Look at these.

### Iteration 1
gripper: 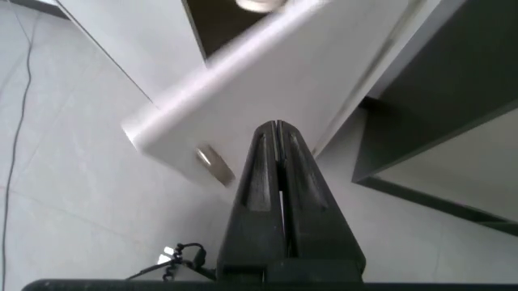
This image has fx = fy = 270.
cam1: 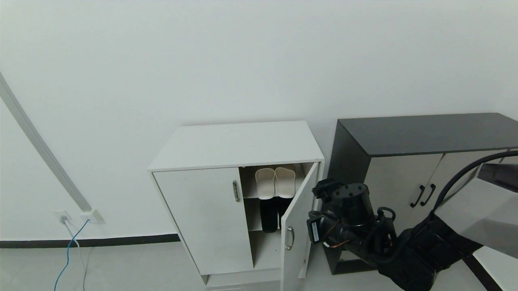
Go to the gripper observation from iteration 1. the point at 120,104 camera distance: 107.1 centimetres

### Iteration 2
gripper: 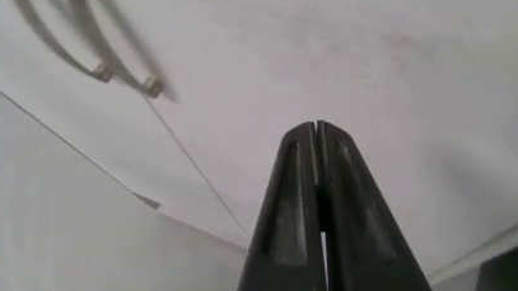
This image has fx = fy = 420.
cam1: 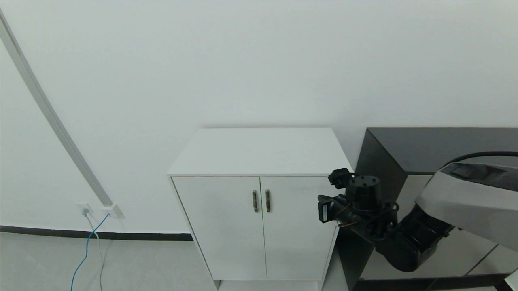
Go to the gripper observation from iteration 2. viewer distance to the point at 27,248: 102.3 centimetres
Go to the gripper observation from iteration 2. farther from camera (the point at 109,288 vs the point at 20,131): The point at 20,131
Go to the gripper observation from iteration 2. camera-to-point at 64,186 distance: 107.9 centimetres
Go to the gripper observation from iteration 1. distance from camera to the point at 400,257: 84.4 centimetres
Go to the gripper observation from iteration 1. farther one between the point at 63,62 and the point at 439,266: The point at 63,62
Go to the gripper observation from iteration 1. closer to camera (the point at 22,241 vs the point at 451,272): The point at 451,272
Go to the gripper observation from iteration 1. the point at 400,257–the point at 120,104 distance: 116.4 centimetres
